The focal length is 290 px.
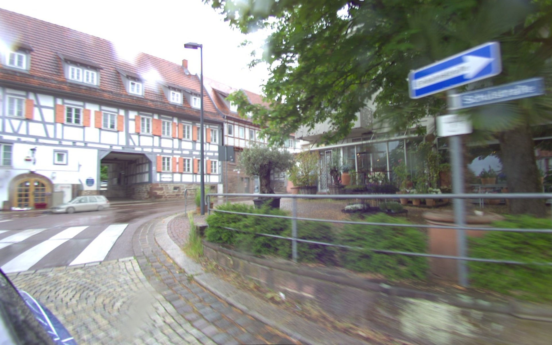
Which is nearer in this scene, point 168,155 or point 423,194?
point 423,194

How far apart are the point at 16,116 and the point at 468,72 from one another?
21531mm

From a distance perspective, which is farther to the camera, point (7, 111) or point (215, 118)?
point (215, 118)

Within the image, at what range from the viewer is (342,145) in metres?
14.8

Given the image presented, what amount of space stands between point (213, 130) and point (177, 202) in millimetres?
8048

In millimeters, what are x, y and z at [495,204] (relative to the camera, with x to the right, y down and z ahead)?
(8325, 1182, 10679)

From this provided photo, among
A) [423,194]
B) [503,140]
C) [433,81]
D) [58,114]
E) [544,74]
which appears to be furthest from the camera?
[58,114]

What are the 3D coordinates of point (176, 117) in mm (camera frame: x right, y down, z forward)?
(-7844, -4314, 23592)

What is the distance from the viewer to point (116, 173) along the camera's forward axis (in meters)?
27.7

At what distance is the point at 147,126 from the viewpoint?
2189 centimetres

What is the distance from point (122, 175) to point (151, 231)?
8.15 m

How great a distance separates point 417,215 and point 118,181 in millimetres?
26559

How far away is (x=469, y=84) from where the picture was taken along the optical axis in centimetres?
274

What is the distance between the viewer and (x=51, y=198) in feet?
56.1

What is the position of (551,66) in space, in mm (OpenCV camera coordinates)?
(2200, -806, 2259)

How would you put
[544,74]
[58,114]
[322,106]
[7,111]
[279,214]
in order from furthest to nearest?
[58,114] → [7,111] → [279,214] → [322,106] → [544,74]

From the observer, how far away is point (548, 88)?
239cm

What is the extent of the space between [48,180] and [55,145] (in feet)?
6.92

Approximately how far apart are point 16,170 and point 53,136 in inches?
105

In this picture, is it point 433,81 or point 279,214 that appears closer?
point 433,81

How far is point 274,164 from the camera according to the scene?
899cm

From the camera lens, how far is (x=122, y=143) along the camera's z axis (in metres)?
20.4

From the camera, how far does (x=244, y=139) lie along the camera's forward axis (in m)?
29.3
